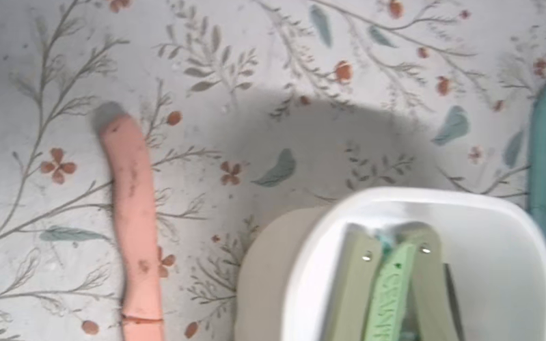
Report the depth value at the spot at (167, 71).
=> 217 mm.
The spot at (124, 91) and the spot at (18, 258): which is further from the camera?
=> The spot at (124, 91).
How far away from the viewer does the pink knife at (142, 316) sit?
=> 198 mm.
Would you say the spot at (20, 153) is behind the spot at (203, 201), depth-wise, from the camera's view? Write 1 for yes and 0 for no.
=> 0
